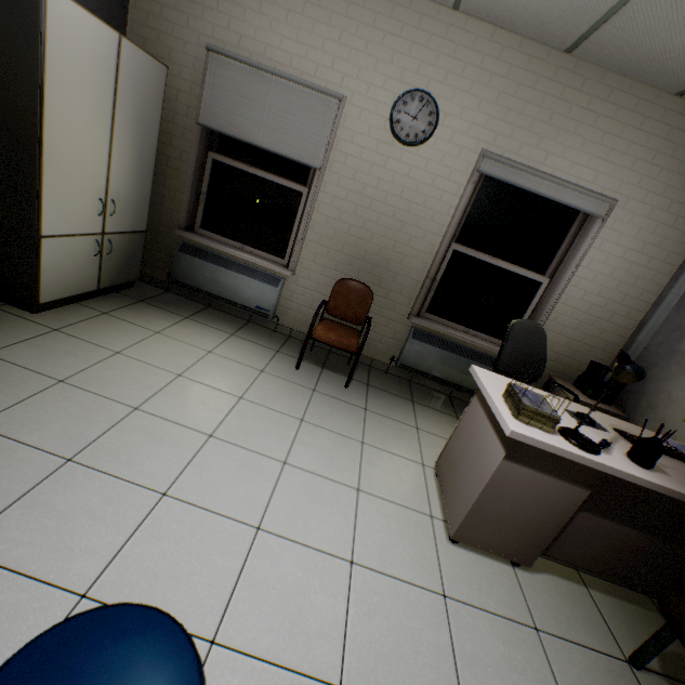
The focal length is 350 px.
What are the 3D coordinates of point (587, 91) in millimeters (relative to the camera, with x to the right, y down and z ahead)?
(2118, -2172, 3009)

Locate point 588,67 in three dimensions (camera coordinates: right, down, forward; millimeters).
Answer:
(2088, -2335, 2955)

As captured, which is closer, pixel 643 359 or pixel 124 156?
pixel 124 156

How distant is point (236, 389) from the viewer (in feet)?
9.03

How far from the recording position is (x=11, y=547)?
4.33 ft

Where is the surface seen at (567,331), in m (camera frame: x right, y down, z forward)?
(2.40, -0.11, 3.71)

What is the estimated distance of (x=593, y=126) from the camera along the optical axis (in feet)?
10.1

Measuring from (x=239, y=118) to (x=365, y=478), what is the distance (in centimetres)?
343

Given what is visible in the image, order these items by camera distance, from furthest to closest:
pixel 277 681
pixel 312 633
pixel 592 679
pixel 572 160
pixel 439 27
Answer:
pixel 572 160 > pixel 439 27 > pixel 592 679 > pixel 312 633 > pixel 277 681

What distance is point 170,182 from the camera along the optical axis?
3641mm

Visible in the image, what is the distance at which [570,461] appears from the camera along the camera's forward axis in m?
1.78

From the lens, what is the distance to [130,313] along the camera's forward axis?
10.7ft

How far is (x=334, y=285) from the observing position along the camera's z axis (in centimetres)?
357

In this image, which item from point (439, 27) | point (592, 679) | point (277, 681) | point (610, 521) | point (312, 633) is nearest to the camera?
point (277, 681)

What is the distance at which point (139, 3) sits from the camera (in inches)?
124

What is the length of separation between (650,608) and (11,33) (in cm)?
525

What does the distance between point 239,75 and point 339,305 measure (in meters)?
2.32

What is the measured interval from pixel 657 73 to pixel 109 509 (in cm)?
472

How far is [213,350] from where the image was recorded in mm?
3181

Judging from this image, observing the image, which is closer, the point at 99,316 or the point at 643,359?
the point at 99,316

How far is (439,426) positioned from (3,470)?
9.98 feet

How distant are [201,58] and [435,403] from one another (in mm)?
4083

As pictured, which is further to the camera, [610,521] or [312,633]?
[610,521]
